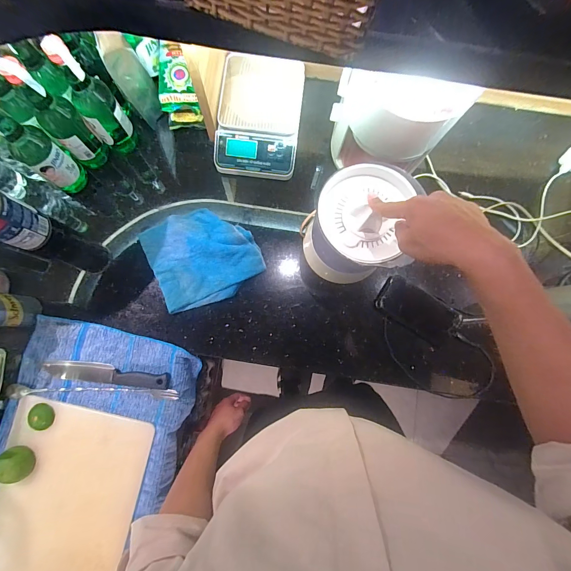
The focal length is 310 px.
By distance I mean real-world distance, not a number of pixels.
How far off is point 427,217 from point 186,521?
443 mm

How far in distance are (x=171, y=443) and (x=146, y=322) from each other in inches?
9.21

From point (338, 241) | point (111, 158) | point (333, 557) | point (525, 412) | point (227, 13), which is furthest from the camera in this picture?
point (111, 158)

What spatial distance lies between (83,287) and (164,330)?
0.444 metres

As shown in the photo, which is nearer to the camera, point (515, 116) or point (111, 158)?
point (111, 158)

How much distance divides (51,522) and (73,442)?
14.4 cm

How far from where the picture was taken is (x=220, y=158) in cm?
61.0

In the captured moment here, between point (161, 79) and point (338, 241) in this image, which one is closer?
point (338, 241)

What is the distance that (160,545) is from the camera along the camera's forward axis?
1.049 ft

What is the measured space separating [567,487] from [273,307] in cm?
43.8

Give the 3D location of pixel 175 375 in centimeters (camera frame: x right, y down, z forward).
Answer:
(-20.7, 17.0, 56.2)

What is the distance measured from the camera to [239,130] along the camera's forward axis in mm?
612

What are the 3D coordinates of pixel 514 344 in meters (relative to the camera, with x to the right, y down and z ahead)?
(0.222, 0.059, 0.312)

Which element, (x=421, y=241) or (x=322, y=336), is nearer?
(x=421, y=241)

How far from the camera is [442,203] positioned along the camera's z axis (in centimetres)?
34.3

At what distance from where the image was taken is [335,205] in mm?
478

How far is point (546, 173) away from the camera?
0.667m

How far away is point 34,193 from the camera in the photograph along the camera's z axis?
603mm

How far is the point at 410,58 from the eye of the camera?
32.4 centimetres

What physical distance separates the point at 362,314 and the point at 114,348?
0.475 meters

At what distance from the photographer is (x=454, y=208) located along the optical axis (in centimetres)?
33.6

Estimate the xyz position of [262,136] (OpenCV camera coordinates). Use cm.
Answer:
(-4.8, -28.9, 61.3)

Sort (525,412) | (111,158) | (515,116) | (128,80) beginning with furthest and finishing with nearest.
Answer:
(515,116) → (111,158) → (128,80) → (525,412)
